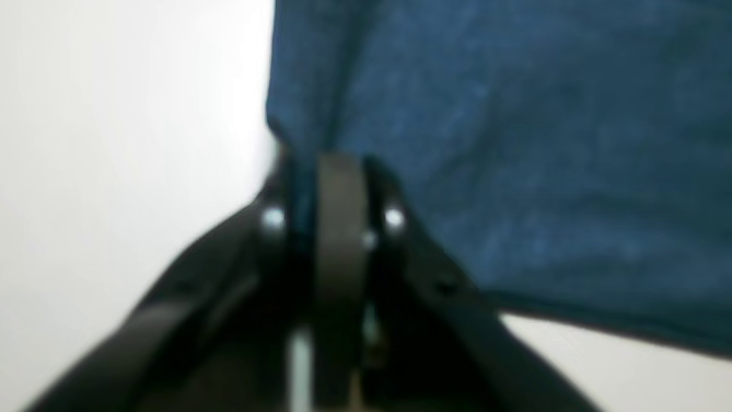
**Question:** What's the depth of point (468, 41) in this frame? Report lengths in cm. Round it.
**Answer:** about 16 centimetres

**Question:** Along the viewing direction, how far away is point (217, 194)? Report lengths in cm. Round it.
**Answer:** about 13 centimetres

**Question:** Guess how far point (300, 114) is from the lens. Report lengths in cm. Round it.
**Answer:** about 14 centimetres

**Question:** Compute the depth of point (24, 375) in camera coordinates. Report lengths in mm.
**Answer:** about 118 millimetres

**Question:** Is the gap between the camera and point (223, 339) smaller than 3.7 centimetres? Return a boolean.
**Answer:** false

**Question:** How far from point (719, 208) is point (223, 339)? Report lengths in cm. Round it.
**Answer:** about 13 centimetres

